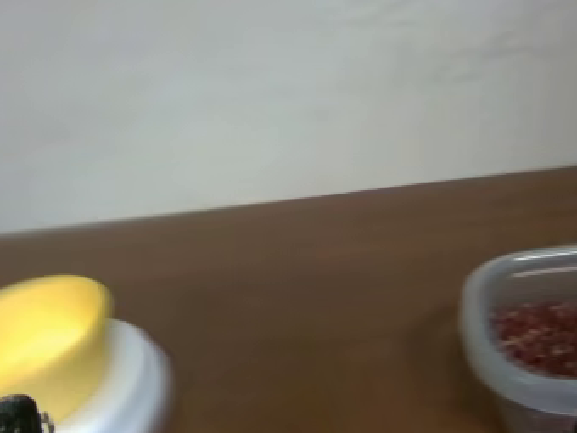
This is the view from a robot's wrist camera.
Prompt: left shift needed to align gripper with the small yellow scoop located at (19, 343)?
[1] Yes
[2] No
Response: [1]

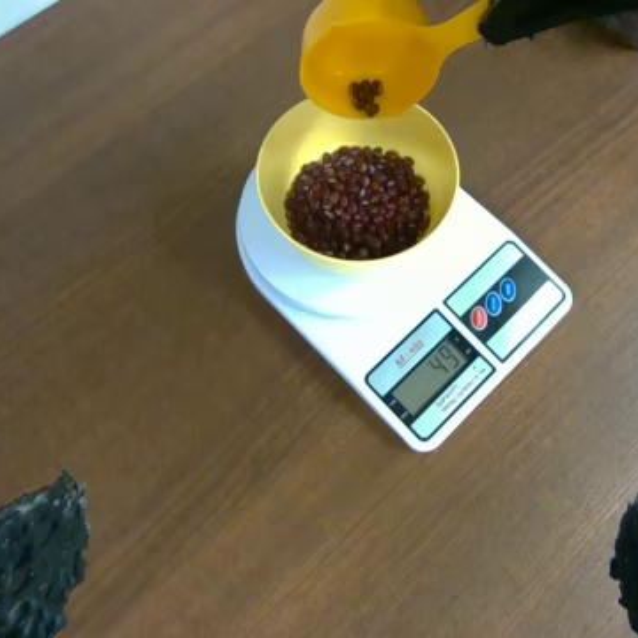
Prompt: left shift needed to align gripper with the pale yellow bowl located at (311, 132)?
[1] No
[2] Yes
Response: [2]

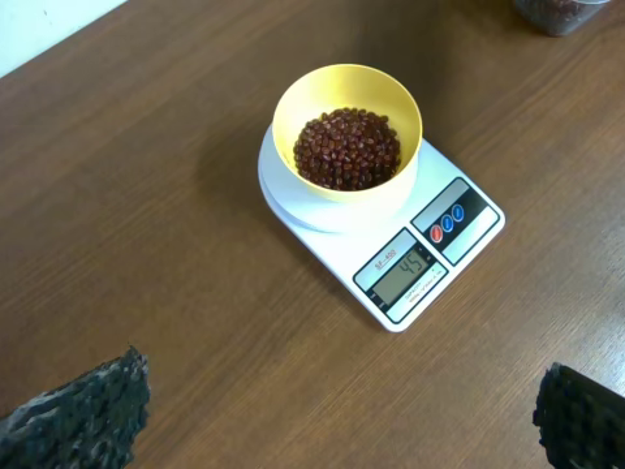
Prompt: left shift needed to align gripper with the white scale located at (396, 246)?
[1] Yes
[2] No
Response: [2]

